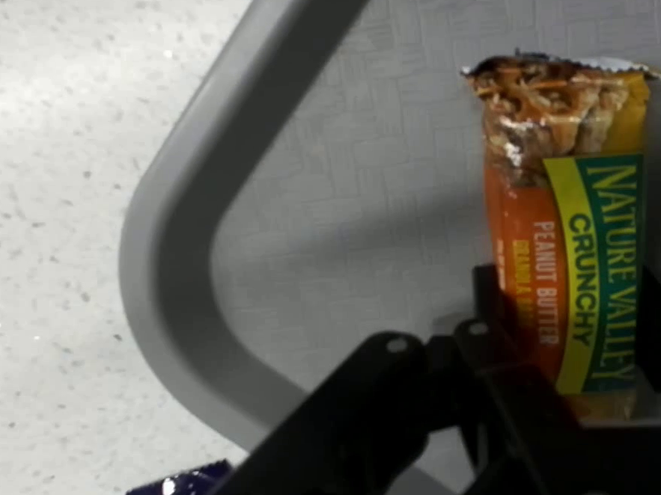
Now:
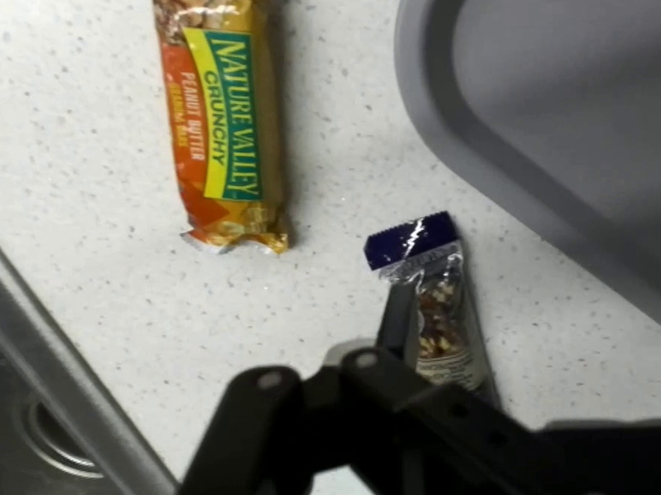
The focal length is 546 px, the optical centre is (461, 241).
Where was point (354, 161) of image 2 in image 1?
[105, 400]
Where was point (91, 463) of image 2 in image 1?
out of view
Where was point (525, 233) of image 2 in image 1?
hidden
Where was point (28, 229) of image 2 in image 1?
out of view
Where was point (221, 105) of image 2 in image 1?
moved
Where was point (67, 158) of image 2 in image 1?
out of view
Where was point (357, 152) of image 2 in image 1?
[108, 389]
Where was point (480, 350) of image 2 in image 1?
out of view
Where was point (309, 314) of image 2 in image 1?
out of view
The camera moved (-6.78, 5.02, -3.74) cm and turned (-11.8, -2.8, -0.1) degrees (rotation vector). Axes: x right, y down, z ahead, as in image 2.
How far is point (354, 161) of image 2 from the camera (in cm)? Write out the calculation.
In image 1: (105, 400)
Lens distortion: small
Without the rotation = (105, 400) rotated by (11.8, 2.8, 0.1) degrees = (154, 280)
Disparity in x = 154 − 354 = -200 px
Pixels from centre = 154 − 461 = -307 px
Depth = (focal length × move right − pixels from centre × move ahead) ÷ disparity = (546 × (-6.78) − (-307) × (-3.74)) ÷ (-200) = (-3701.88 − 1148.18) ÷ (-200) = -4850.06 ÷ (-200) = 24.3 cm
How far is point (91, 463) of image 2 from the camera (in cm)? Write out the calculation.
In image 1: out of view, so can't triangulate
Depth ≈ 34.8 cm
